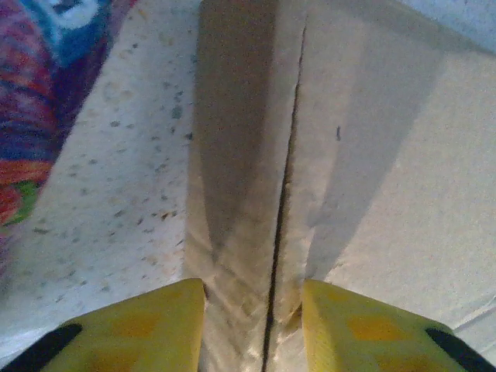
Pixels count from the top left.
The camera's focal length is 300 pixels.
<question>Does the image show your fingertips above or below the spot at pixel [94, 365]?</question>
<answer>above</answer>
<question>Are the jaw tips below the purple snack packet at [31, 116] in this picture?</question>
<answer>yes</answer>
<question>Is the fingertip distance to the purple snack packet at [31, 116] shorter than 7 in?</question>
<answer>yes</answer>
